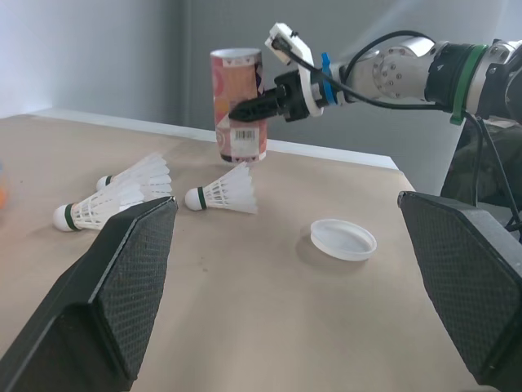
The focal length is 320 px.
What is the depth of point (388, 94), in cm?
36.8
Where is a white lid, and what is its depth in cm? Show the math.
Pixel: (343, 240)
Endpoints: (310, 229), (375, 250)
Apparent span = √((375 - 310)² + (250 - 229)²) = 68 px
Actual span ≈ 6.6 cm
Depth = focal length · actual span / apparent span = 320 · 6.6 / 68 = 31.1 cm
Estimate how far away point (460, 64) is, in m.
0.306
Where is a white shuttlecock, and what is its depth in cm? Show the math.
Pixel: (231, 192)
Endpoints: (185, 200), (252, 187)
Apparent span = √((252 - 185)² + (200 - 187)²) = 68 px
Actual span ≈ 7.7 cm
Depth = focal length · actual span / apparent span = 320 · 7.7 / 68 = 36.2 cm
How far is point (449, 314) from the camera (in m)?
0.074
